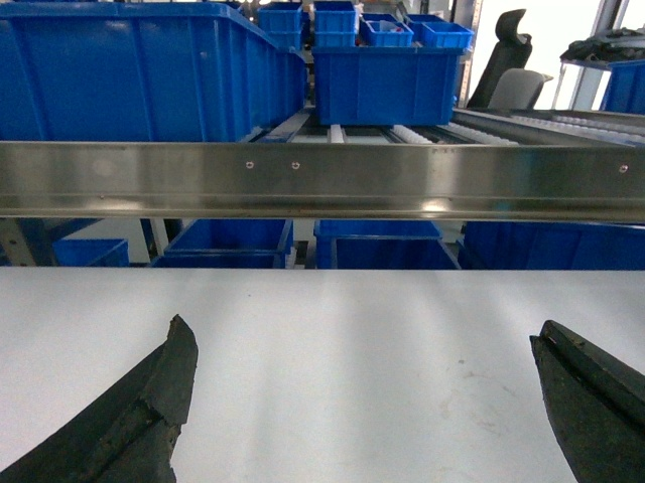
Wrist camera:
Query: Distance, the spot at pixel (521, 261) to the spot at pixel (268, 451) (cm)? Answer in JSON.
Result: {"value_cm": 74.4}
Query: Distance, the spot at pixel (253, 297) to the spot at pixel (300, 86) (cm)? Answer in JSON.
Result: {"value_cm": 72.6}
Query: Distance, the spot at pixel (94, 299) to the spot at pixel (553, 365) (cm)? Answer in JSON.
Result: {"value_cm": 56.5}
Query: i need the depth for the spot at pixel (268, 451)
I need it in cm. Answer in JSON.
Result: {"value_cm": 34.7}
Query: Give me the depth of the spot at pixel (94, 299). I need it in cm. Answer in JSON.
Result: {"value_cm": 52.7}
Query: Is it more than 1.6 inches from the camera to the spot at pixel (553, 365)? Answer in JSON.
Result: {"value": true}
